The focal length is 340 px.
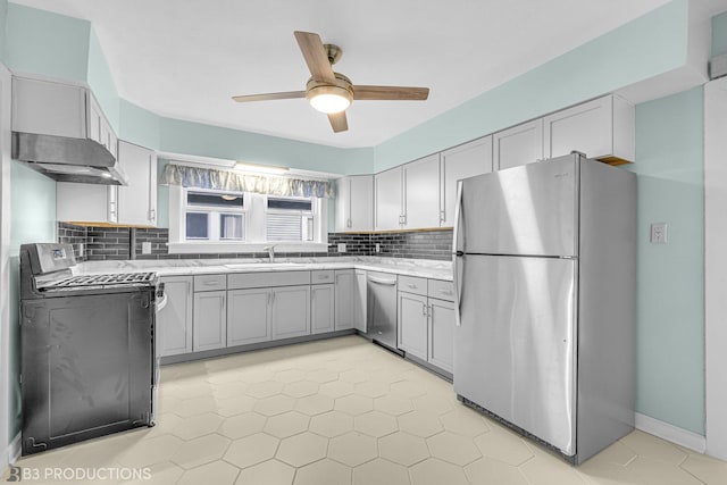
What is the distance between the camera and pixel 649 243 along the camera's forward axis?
2.21 meters

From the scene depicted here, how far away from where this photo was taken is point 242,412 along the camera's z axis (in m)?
2.36

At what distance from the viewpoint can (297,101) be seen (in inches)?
122

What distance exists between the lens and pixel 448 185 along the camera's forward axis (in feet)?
11.2

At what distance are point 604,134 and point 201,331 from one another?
3656 mm

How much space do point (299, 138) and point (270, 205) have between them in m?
0.95

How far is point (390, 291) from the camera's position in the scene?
142 inches

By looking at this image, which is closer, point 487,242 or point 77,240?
point 487,242

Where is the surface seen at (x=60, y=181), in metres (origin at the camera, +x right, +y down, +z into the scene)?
(-2.32, -0.47, 2.63)

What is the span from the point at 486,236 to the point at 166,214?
11.1ft

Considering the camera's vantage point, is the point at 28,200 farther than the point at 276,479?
Yes

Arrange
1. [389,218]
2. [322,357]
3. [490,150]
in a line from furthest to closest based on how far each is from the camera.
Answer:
1. [389,218]
2. [322,357]
3. [490,150]

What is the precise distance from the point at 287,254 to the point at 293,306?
909 mm

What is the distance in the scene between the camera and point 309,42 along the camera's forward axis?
5.47 ft

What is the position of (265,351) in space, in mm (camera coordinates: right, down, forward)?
(-1044, 1158, 3641)

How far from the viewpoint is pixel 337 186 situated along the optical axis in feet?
15.7

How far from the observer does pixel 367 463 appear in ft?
5.99

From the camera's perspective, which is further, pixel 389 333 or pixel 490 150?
pixel 389 333

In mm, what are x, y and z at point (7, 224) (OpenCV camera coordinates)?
(-1852, -94, 1782)

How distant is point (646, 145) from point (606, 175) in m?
0.53

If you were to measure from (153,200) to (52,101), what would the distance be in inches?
61.2

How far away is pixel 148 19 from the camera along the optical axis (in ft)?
6.53

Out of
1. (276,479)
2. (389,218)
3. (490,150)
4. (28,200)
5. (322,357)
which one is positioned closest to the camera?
(276,479)
